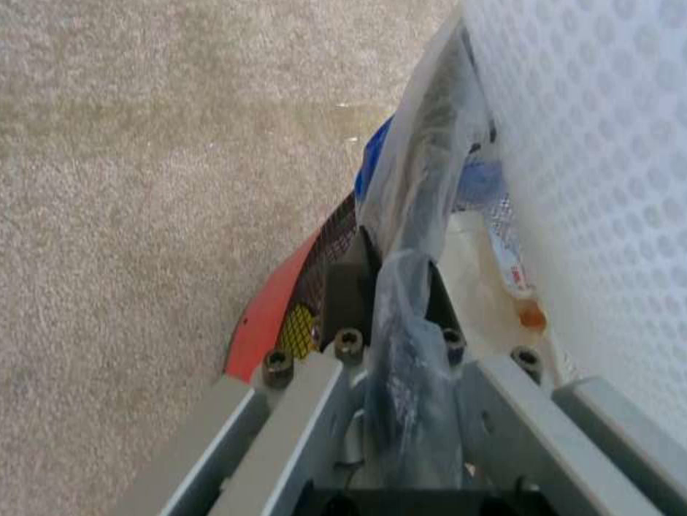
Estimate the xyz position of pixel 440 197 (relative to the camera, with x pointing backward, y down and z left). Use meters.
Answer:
(-0.113, -0.014, -0.031)

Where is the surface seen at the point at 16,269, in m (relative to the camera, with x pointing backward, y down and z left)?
(-0.258, 0.006, 0.238)

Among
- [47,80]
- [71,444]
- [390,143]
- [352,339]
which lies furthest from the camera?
[47,80]

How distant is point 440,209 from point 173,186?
295 millimetres

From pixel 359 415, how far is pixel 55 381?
265 mm

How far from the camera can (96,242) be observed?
0.289 m

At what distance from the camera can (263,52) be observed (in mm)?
436

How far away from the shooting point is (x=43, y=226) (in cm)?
27.3

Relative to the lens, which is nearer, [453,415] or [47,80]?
[453,415]

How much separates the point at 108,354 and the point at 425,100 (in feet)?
0.905

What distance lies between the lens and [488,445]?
8.4cm

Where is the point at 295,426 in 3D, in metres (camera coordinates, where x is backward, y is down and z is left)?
(-0.070, 0.025, 0.009)

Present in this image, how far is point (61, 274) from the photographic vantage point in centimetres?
27.1

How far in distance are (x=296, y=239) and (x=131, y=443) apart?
203 mm

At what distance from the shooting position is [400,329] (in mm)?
97

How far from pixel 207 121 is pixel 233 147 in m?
0.032

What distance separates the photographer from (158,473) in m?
0.062

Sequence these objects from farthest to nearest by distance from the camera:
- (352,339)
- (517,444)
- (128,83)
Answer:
(128,83), (352,339), (517,444)

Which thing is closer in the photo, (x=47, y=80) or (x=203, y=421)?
(x=203, y=421)

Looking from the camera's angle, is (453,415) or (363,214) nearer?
(453,415)

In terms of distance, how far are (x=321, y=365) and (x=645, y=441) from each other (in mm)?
66

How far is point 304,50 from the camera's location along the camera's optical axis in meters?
0.473

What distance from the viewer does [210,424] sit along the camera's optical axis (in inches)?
2.82
